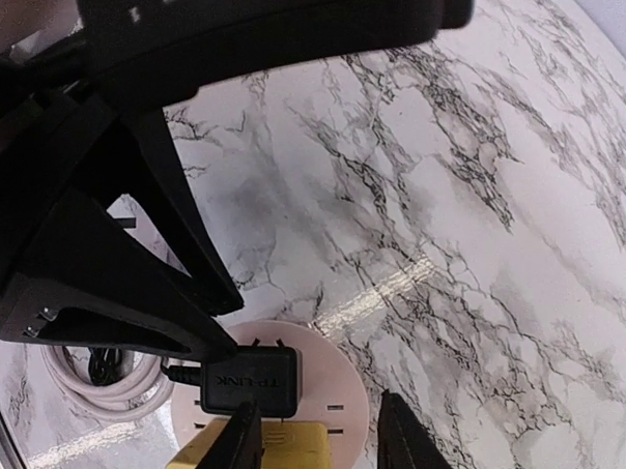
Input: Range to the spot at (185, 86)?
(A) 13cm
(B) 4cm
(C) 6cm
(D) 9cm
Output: (B)
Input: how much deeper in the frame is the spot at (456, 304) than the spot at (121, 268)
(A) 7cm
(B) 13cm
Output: (B)
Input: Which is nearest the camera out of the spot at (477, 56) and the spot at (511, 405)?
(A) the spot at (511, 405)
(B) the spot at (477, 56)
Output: (A)
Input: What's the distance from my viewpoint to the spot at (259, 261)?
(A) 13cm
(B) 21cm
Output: (B)
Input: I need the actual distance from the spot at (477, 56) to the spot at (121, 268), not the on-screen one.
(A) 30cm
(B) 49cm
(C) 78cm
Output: (A)
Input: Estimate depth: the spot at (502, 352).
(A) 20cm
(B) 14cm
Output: (A)
